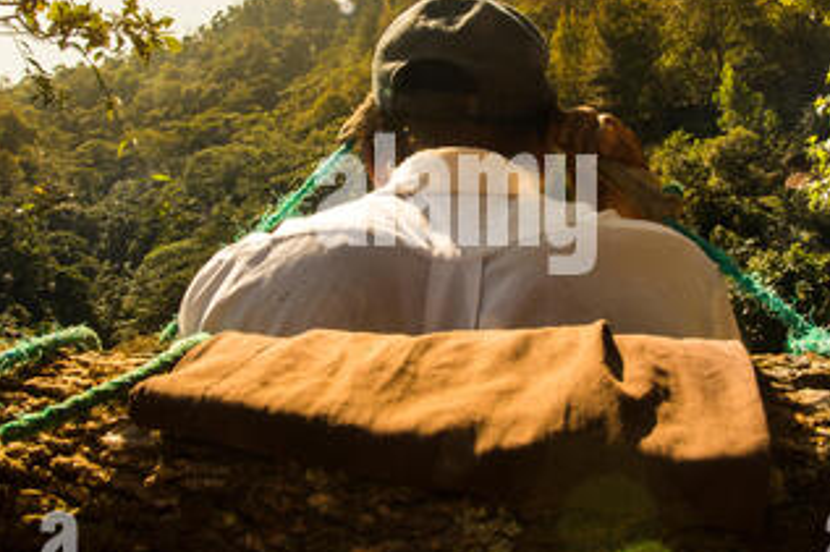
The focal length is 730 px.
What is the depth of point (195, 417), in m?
0.39
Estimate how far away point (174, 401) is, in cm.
39.7
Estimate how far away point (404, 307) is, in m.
0.62
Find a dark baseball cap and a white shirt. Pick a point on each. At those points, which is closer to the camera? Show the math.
Dark baseball cap: pixel (462, 64), depth ≈ 83.6 cm
White shirt: pixel (462, 265), depth ≈ 62.2 cm
Depths: 62.2 < 83.6
Closer: white shirt
